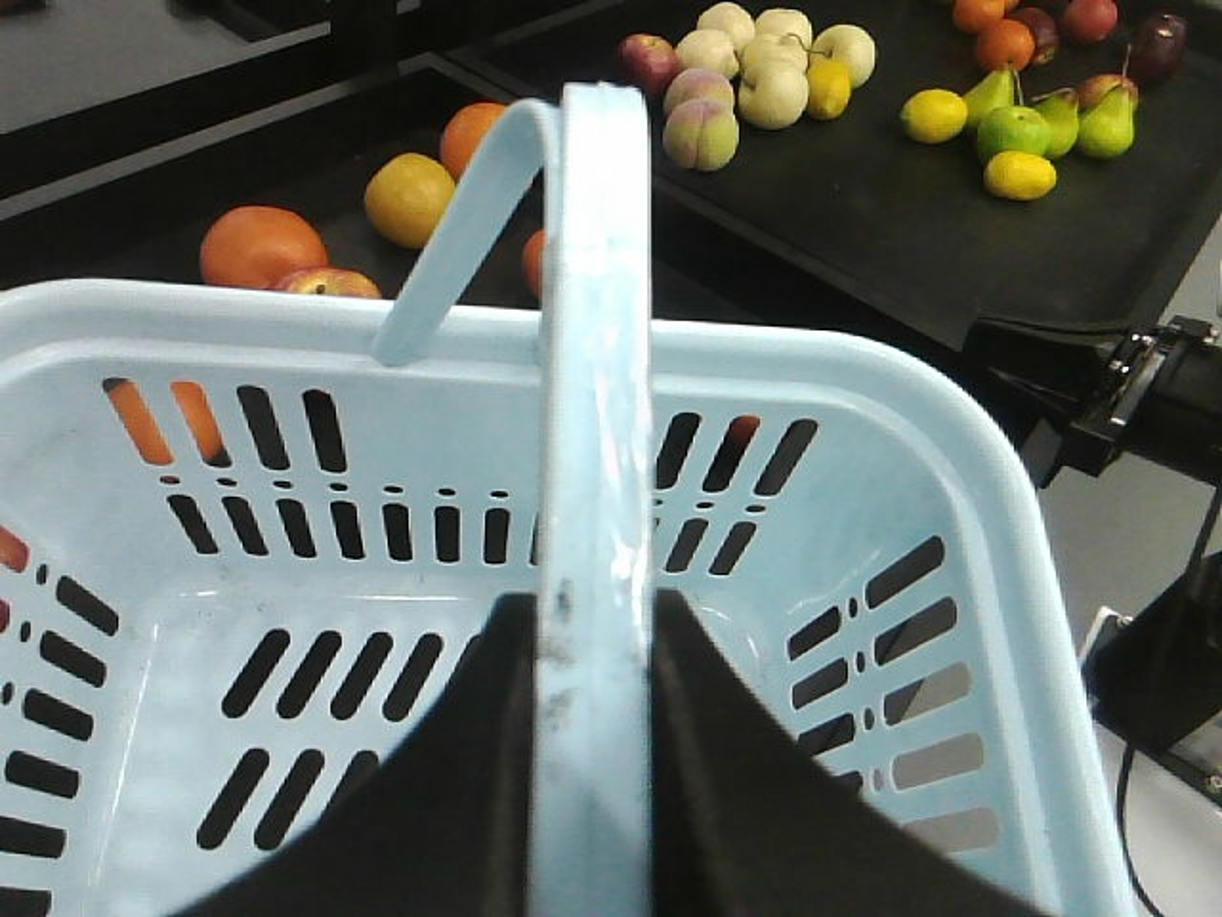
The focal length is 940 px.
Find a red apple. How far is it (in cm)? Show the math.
Position in the image: (652, 62)
Edge pixels: (623, 39), (672, 81)
Apparent size = √((672 − 623)² + (81 − 39)²) = 65 px
Actual size ≈ 7.7 cm
Depth = focal length × actual size / apparent size = 940 × 7.7 / 65 = 111.4 cm
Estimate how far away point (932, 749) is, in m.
0.253
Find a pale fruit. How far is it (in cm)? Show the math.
Position in the image: (707, 48)
Edge pixels: (679, 43), (735, 56)
Apparent size = √((735 − 679)² + (56 − 43)²) = 57 px
Actual size ≈ 7.0 cm
Depth = focal length × actual size / apparent size = 940 × 7.0 / 57 = 115.4 cm
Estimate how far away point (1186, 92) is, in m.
1.427
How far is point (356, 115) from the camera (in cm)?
94.3
